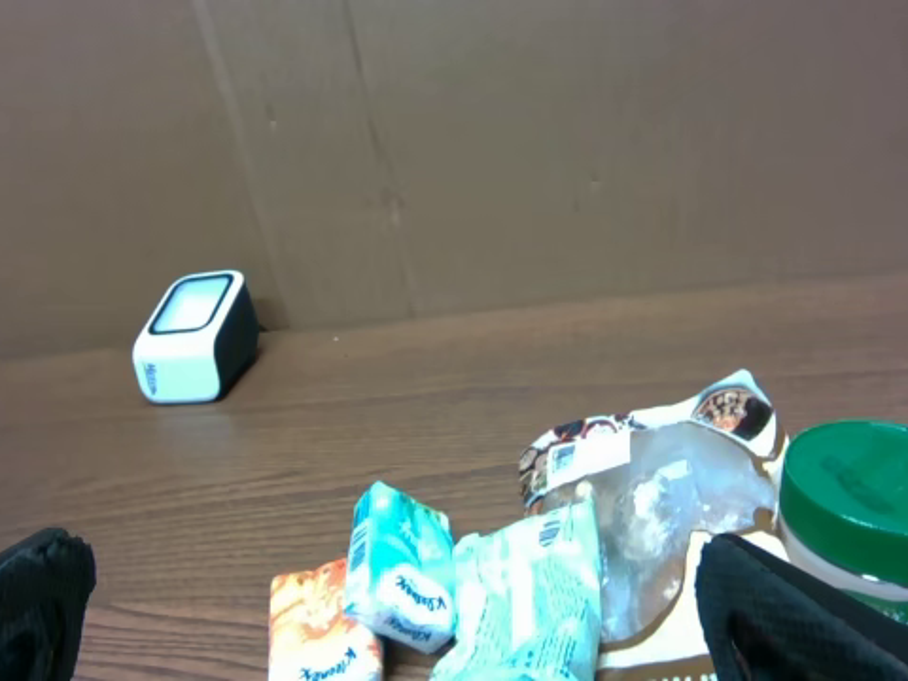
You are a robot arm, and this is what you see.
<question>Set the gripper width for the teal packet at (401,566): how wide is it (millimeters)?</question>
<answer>52mm</answer>
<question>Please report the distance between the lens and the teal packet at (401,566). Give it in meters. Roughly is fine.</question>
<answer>0.29m</answer>
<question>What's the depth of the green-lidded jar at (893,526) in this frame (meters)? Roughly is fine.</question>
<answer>0.20m</answer>
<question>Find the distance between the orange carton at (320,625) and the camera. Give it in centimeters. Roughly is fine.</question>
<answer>28cm</answer>
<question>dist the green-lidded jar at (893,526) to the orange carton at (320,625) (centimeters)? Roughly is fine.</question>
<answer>23cm</answer>
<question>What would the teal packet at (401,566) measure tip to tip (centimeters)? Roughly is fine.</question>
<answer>7cm</answer>
